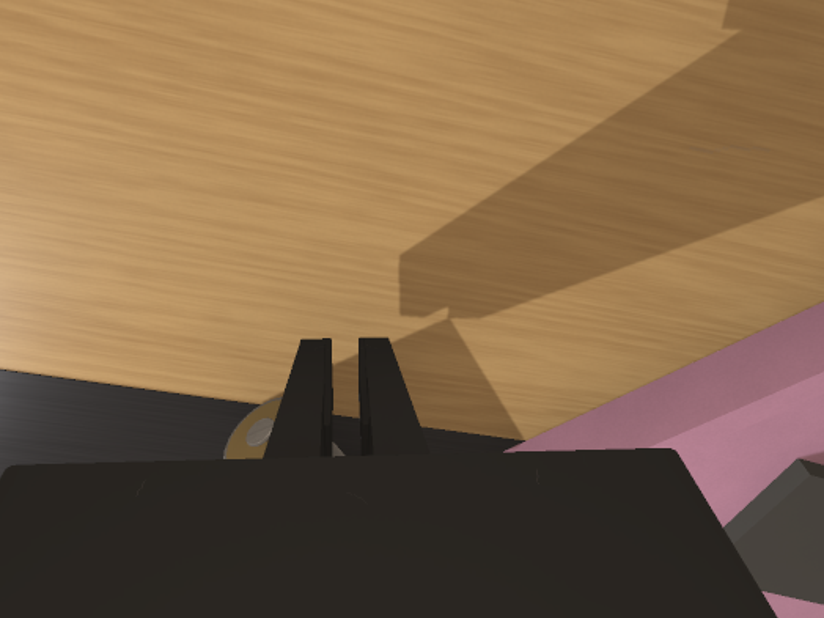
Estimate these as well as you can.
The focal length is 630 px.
Question for the scene: gripper goes 2 centimetres ahead in its facing direction — is the spot at pixel [645, 51] still beyond it? Answer yes or no. Answer: No
How far away does the tile sit from the point where this was shot (centimeters)? Roughly is fine. Tell me briefly. Answer: It's 20 centimetres away.
Are my fingertips within 5 centimetres of the spot at pixel [33, 32]? Answer yes or no. Answer: No
Would lining up on the tile mean heading right? Answer yes or no. Answer: Yes
Left or right: which way must the jaws travel to line up with the spot at pixel [645, 51]? Tell me briefly. Answer: The answer is right.
